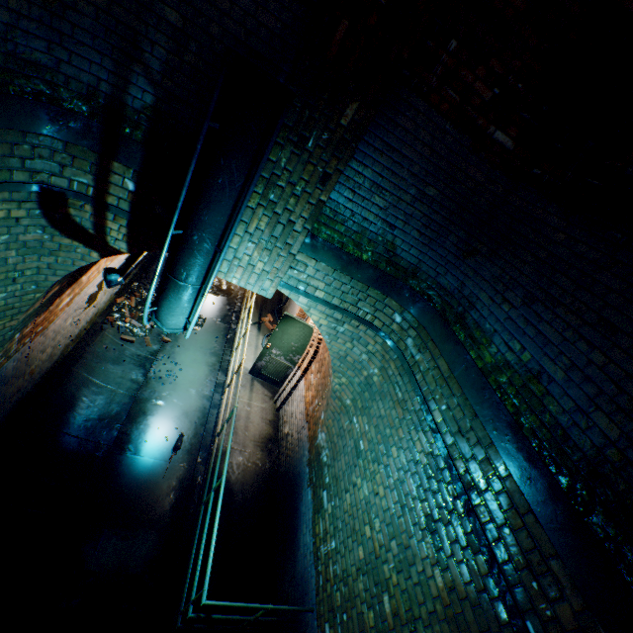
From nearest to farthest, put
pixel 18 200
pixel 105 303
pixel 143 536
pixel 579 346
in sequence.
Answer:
1. pixel 579 346
2. pixel 18 200
3. pixel 143 536
4. pixel 105 303

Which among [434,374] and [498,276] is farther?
[434,374]

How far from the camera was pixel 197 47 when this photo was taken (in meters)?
2.70

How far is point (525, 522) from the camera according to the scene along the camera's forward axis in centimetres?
232

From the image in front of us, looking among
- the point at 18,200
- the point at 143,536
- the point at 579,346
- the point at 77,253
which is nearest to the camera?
the point at 579,346

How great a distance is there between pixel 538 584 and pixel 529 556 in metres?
0.15

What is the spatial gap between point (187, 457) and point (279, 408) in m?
2.21

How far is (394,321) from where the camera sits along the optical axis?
4.36 m

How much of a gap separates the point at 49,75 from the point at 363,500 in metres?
5.23

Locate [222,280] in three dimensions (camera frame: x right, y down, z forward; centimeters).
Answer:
(-371, -142, 1244)

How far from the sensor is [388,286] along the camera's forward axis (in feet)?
13.6

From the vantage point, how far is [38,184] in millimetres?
2992

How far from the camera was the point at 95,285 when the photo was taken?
20.5 feet

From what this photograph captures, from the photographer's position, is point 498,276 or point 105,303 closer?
point 498,276

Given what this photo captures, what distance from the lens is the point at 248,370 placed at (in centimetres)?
824

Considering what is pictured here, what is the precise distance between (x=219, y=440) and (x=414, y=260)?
511cm

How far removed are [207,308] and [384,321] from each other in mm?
7993

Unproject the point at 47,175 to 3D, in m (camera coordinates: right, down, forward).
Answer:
(-2.56, -1.34, 3.02)

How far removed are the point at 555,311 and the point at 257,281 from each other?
3.04 meters

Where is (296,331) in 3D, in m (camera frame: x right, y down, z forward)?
(-0.47, 0.36, 7.37)

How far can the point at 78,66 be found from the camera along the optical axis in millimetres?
2625

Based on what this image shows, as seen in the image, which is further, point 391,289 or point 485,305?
point 391,289

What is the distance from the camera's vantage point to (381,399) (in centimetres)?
436
